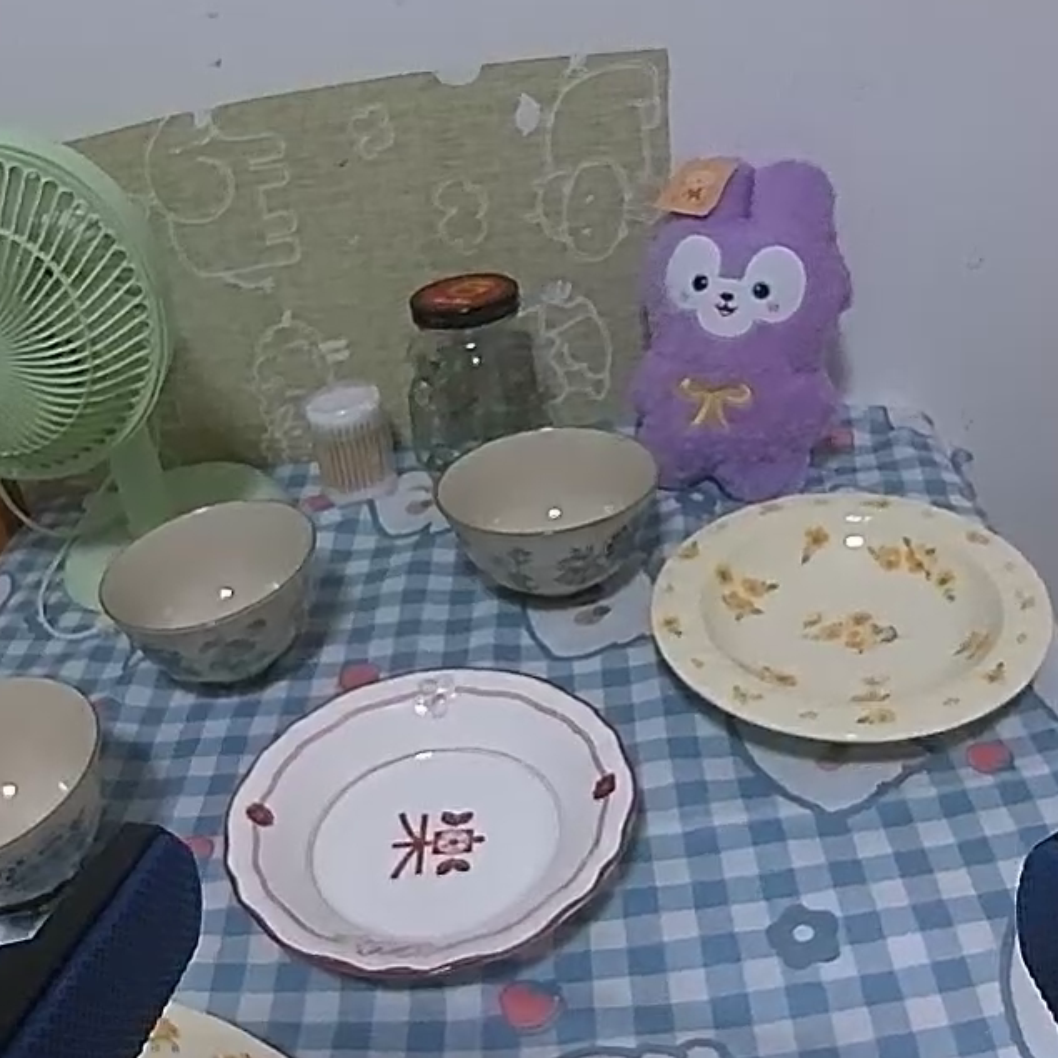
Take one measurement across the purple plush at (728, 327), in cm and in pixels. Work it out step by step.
Actual span ~ 11.9 cm
Edges: (647, 320), (832, 336)
Span in pixels = sqrt((832 - 647)**2 + (336 - 320)**2) = 186 px
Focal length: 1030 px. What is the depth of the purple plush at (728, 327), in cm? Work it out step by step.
Distance = focal length * actual span / span in pixels = 1030 * 11.9 / 186 = 65.9 cm
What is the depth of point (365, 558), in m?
0.648
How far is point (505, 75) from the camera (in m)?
0.631
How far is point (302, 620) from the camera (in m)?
0.545
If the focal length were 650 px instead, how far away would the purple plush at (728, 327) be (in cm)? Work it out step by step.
Distance = focal length * actual span / span in pixels = 650 * 11.9 / 186 = 41.6 cm
